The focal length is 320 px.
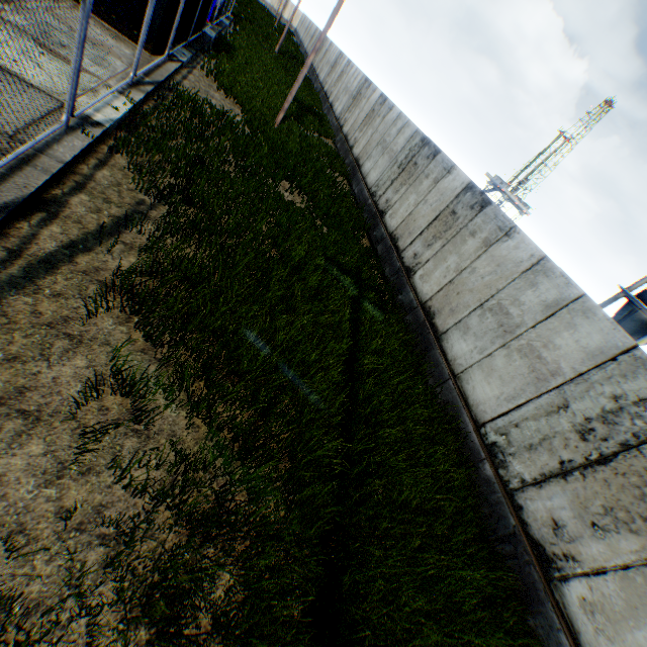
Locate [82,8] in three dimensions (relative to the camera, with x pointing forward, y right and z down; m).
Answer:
(4.64, -3.46, -4.52)

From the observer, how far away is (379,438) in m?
5.57

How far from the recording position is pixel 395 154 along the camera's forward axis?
13.3m

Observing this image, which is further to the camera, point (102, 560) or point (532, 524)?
point (532, 524)

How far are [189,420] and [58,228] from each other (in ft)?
11.2

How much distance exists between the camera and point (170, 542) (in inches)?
125

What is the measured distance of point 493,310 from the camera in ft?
23.6

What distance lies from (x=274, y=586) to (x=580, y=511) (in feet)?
15.3

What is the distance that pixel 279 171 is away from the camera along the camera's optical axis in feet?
36.1

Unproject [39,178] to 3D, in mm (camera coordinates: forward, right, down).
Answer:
(4738, -4153, -2125)

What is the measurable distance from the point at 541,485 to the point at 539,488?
6cm

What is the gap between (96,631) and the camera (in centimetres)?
255

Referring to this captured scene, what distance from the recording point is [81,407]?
11.1 ft

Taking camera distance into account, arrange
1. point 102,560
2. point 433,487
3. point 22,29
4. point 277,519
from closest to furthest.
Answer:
point 102,560, point 277,519, point 433,487, point 22,29

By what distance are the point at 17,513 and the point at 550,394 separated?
7220 mm

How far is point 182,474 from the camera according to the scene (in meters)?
3.56

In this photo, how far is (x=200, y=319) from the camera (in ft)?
15.4

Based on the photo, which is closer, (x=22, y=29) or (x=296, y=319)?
(x=296, y=319)

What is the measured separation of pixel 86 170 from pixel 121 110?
266cm

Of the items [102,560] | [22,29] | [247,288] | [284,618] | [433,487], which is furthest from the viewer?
[22,29]

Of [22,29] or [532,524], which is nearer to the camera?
[532,524]

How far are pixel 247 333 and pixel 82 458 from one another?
252 cm

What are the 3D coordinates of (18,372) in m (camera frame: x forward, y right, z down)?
(3.29, -3.10, 0.50)
